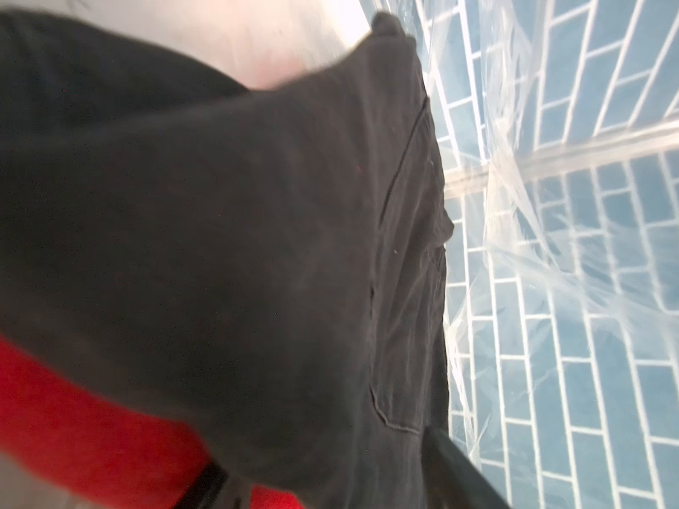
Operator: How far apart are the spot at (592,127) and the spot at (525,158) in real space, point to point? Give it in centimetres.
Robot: 9.4
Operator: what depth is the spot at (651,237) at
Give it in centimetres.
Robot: 43.9
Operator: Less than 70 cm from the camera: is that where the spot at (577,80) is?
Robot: Yes
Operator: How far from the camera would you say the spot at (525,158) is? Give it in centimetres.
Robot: 54.1
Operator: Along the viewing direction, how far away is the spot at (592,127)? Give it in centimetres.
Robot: 47.2
